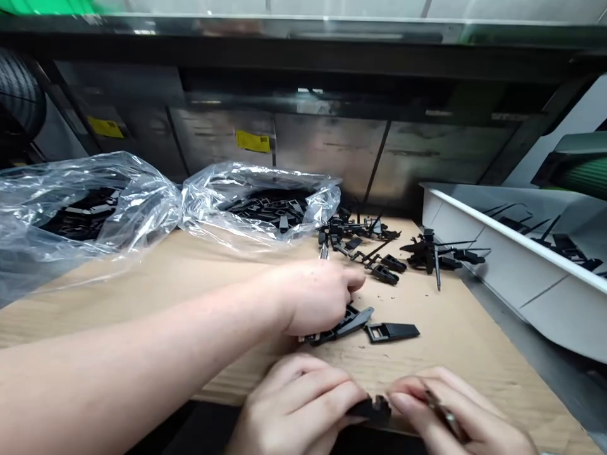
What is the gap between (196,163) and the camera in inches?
23.15

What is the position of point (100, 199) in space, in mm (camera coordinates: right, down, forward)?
(-417, -76, 428)

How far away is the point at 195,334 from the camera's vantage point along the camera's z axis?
10.9cm

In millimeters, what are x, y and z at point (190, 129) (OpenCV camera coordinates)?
(-292, -337, 530)

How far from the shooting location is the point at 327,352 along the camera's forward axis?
0.197 metres

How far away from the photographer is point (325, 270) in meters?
0.191

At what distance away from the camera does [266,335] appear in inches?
5.52

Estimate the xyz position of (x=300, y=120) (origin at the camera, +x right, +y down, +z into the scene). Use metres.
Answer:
(-0.007, -0.330, 0.465)

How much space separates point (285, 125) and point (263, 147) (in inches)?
3.37

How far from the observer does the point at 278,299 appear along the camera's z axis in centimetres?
15.5

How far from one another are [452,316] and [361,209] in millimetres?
420

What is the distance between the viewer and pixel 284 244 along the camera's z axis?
32.2 centimetres

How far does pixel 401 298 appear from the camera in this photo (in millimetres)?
263

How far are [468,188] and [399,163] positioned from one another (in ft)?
1.414

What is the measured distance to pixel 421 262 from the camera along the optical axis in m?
0.326

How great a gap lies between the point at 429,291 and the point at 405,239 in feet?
0.508

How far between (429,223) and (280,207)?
337mm
